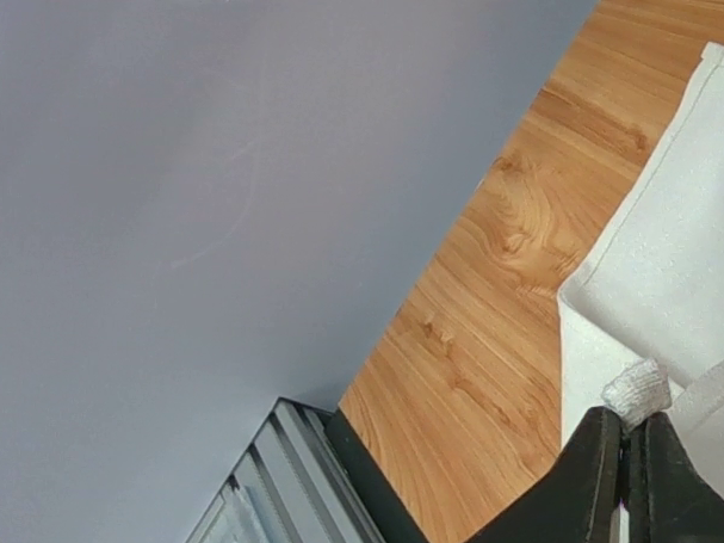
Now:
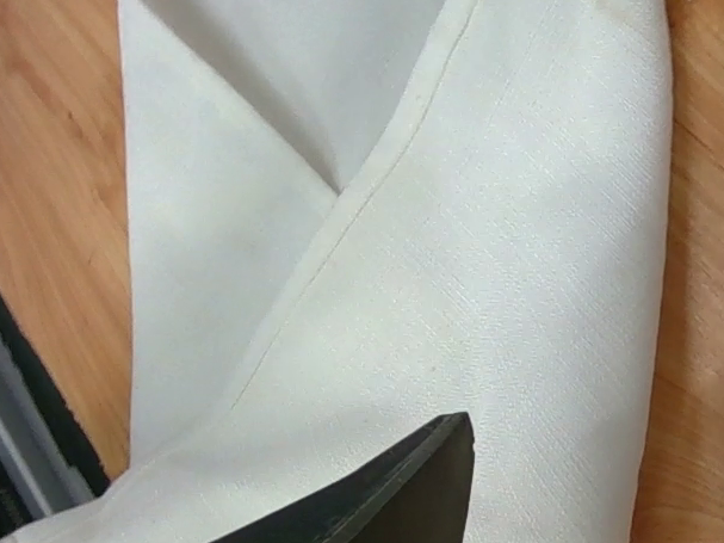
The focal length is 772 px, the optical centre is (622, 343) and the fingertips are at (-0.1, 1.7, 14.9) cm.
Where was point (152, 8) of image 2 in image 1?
[585, 317]
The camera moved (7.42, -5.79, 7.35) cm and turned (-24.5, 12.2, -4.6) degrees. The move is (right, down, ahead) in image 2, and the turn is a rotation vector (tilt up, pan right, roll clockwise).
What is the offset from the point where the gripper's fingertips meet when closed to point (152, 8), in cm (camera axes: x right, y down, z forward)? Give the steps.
Match in image 1: (585, 317)
Lens distortion: small
With the camera's turn undone = (585, 317) rotated by (24.5, -12.2, 4.6) degrees = (416, -61)
Shift in x = 416 - 152 = 264 px
Pixels from centre = 416 - 622 = -206 px
Depth = (focal length * move right - pixels from centre * move ahead) / shift = (772 * 7.42 - (-206) * 7.35) / 264 = (5728.24 - (-1514.1)) / 264 = 7242.34 / 264 = 27.4 cm
Right of the camera ≈ -16.9 cm
Down from the camera ≈ -12.0 cm
From the fingertips = (right, down, depth) - fingertips = (-16.9, -12.0, 27.4) - (-0.1, 1.7, 14.9) = (-16.8, -13.7, 12.5) cm
If I closed now, would that point be between the fingertips? no
